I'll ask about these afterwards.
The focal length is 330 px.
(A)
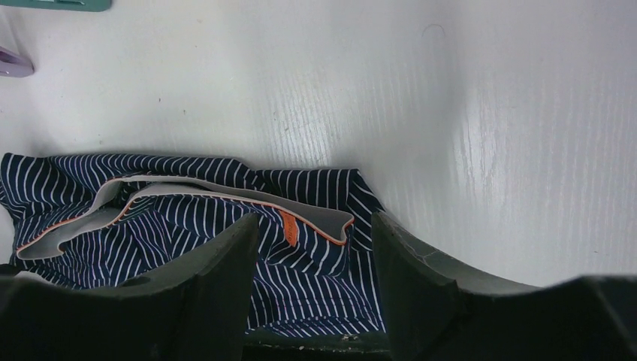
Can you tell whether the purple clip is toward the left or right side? Left.
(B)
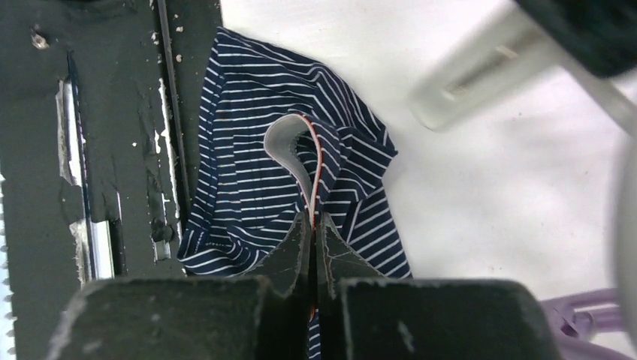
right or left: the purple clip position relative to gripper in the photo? Right.
